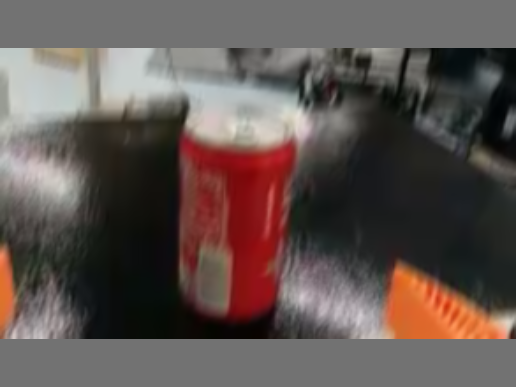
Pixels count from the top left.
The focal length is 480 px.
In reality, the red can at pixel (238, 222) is 0.053 meters wide.
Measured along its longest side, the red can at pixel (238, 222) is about 0.112 meters.
